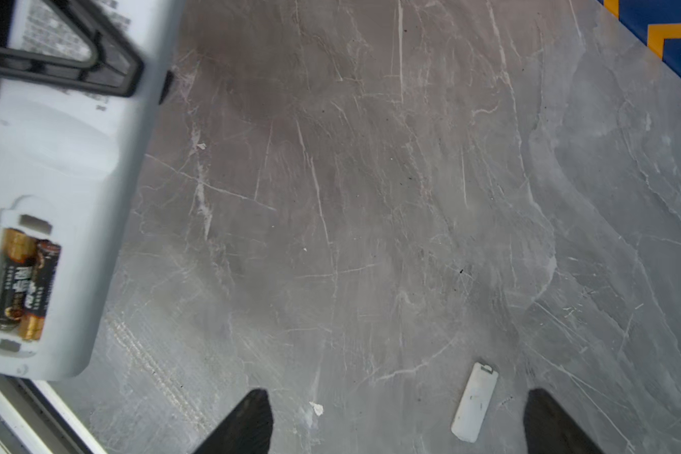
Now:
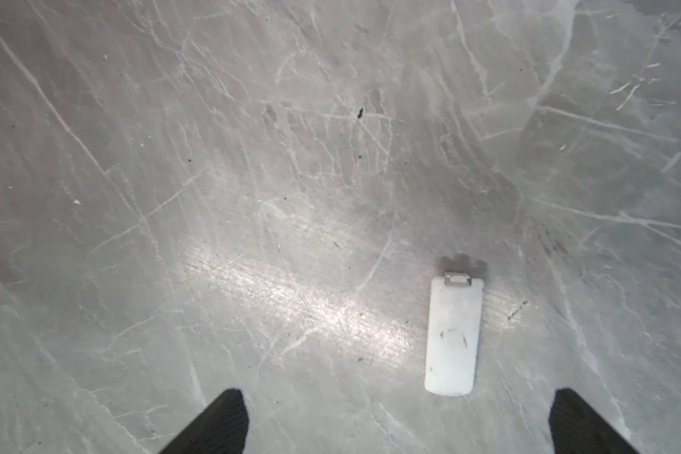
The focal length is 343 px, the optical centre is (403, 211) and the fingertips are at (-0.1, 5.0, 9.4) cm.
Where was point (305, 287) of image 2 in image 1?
[405, 344]
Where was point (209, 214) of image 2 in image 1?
[372, 286]
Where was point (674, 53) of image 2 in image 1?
[587, 303]
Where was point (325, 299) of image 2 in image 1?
[413, 355]
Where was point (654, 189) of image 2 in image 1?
[575, 360]
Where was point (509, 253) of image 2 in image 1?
[509, 366]
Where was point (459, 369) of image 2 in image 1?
[473, 423]
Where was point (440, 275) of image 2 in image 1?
[479, 362]
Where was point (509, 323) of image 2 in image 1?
[502, 406]
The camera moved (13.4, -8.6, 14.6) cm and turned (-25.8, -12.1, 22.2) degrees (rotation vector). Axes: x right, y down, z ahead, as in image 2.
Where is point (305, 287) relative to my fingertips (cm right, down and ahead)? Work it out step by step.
Match in image 1: (405, 344)
Lens distortion: small
Corrected for the turn = (405, 344) rotated by (25.8, 12.1, -22.2) degrees = (495, 164)
Disparity in x = 495 − 305 = 190 px
Pixels from centre = 495 − 403 = 92 px
Depth = (focal length × move right − pixels from centre × move ahead) / disparity = (343 × 13.4 − 92 × 14.6) / 190 = (4596.2 − 1343.2) / 190 = 3253 / 190 = 17.1 cm
Right of the camera ≈ -4.9 cm
Down from the camera ≈ 3.6 cm
Offset = (right, down, depth) − fingertips = (-4.9, 3.6, 17.1) − (-0.1, 5.0, 9.4) = (-4.8, -1.4, 7.7) cm
Between the fingers? no
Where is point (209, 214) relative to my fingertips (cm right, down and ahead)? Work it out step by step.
Match in image 1: (372, 286)
Lens distortion: small
Corrected for the turn = (372, 286) rotated by (25.8, 12.1, -22.2) degrees = (445, 124)
Disparity in x = 445 − 209 = 236 px
Pixels from centre = 445 − 403 = 42 px
Depth = (focal length × move right − pixels from centre × move ahead) / disparity = (343 × 13.4 − 42 × 14.6) / 236 = (4596.2 − 613.2) / 236 = 3983 / 236 = 16.9 cm
Right of the camera = (x − centre x) × depth / focal length = (209 − 403) × 16.9 / 343 = -9.6 cm
Down from the camera = (y − centre y) × depth / focal length = (214 − 211) × 16.9 / 343 = 0.1 cm
Offset = (right, down, depth) − fingertips = (-9.6, 0.1, 16.9) − (-0.1, 5.0, 9.4) = (-9.5, -4.9, 7.5) cm
Between the fingers? no
